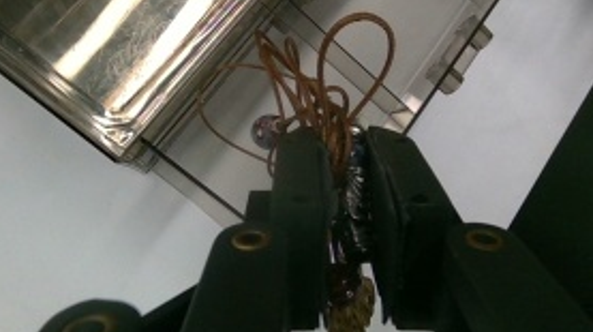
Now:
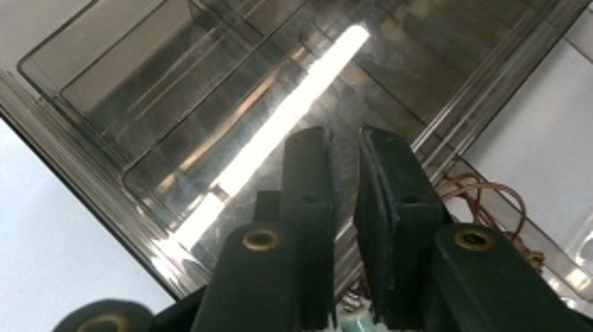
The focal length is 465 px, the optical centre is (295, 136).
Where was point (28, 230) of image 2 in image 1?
out of view
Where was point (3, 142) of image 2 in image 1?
out of view
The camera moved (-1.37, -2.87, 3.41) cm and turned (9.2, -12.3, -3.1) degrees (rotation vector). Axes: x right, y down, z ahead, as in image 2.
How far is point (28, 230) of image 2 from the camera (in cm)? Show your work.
In image 1: out of view, so can't triangulate
Depth ≈ 21.3 cm
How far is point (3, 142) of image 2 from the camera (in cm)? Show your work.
In image 1: out of view, so can't triangulate
Depth ≈ 22.2 cm
